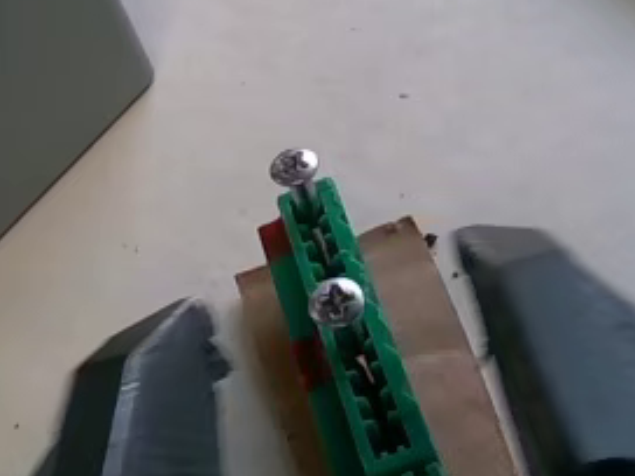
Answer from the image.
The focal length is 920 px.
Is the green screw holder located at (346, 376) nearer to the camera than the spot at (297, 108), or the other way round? the green screw holder located at (346, 376)
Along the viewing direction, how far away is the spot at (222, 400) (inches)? 5.1 in
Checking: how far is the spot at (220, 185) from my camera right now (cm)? 14.7 cm
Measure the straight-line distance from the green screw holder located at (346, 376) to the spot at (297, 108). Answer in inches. 2.5 in
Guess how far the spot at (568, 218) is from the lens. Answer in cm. 12.7 cm
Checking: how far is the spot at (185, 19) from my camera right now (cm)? 16.7 cm
